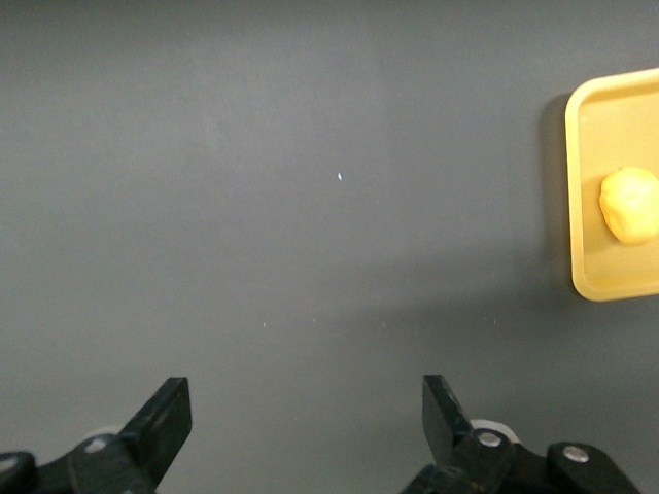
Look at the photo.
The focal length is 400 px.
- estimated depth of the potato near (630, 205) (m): 0.44
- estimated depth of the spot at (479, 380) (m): 0.55
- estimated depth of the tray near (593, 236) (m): 0.51
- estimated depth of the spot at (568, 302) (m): 0.53
